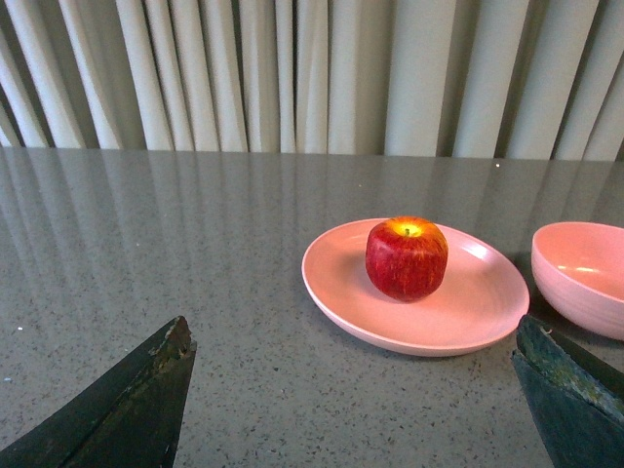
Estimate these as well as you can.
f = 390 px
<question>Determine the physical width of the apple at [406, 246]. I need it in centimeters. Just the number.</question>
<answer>6.5</answer>
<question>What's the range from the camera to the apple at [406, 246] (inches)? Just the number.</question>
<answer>12.0</answer>
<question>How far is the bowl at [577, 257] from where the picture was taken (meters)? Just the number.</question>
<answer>0.373</answer>
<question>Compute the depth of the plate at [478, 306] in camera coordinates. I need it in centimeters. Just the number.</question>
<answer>33.4</answer>
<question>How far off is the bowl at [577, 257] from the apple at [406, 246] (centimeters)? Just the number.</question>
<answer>19.6</answer>
